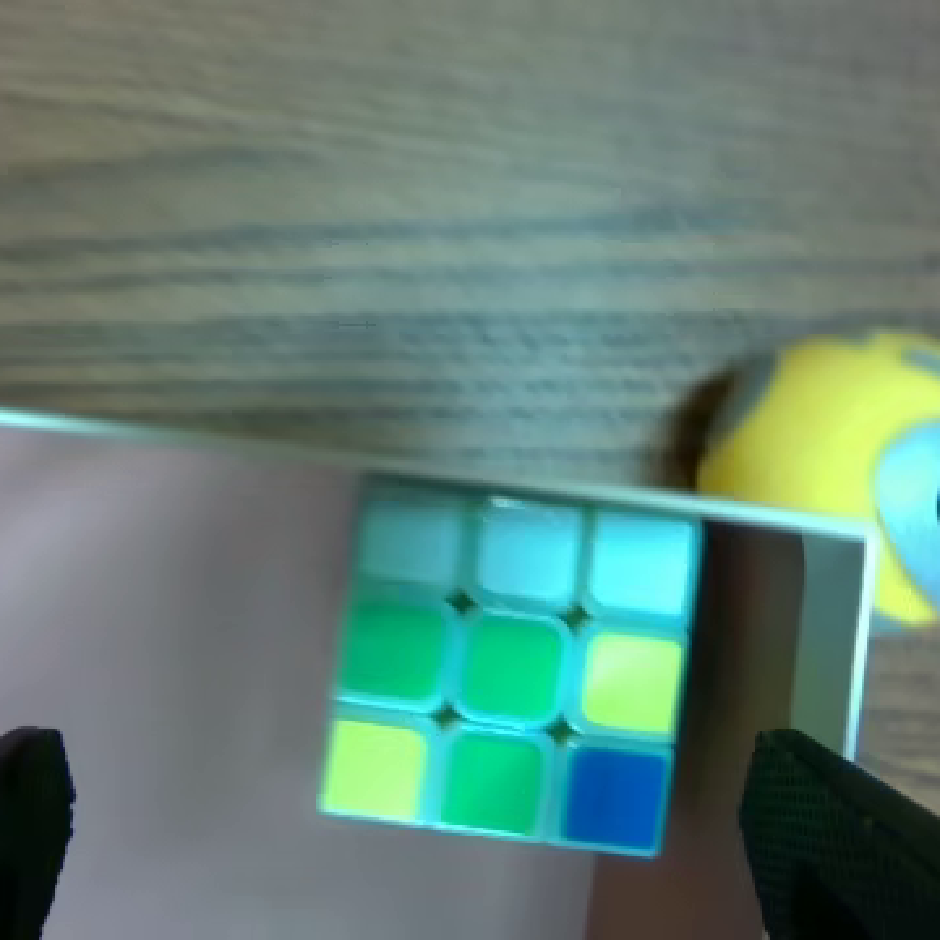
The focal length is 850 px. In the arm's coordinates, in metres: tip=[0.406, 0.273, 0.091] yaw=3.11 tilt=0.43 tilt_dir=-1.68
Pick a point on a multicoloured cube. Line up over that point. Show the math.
Multicoloured cube: pixel (507, 693)
Where the gripper would land: (382, 682)
Gap right in the picture ~ 0.020 m
Gap up in the picture ~ -0.002 m
Picture right, in the arm's axes = (cos(yaw), sin(yaw)) = (cos(3.11), sin(3.11)) = (-1.000, 0.032)
Picture up, in the arm's axes = (-sin(yaw), cos(yaw)) = (-0.032, -1.000)
Move = gap right * picture right + gap up * picture up = 0.020 * (-1.000, 0.032) + (-0.002) * (-0.032, -1.000) = (-0.020, 0.003) m
Target = tip + move = (0.406, 0.273) + (-0.020, 0.003) = (0.386, 0.276) m
Length of the move = sqrt((-0.020)**2 + 0.003**2) = 0.02022 m
Already lined up (within 0.02 m)? 0.02022 >= 0.02, so no
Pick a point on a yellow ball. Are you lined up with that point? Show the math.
Yellow ball: pixel (865, 432)
Where the gripper would land: (382, 682)
Gap right in the picture ~ 0.081 m
Gap up in the picture ~ 0.041 m
Picture right, in the arm's axes = (cos(yaw), sin(yaw)) = (cos(3.11), sin(3.11)) = (-1.000, 0.032)
Picture up, in the arm's axes = (-sin(yaw), cos(yaw)) = (-0.032, -1.000)
Move = gap right * picture right + gap up * picture up = 0.081 * (-1.000, 0.032) + 0.041 * (-0.032, -1.000) = (-0.082, -0.038) m
Target = tip + move = (0.406, 0.273) + (-0.082, -0.038) = (0.324, 0.235) m
Length of the move = sqrt((-0.082)**2 + (-0.038)**2) = 0.090 m
Lined up (within 0.02 m)? 0.090 >= 0.02, so no
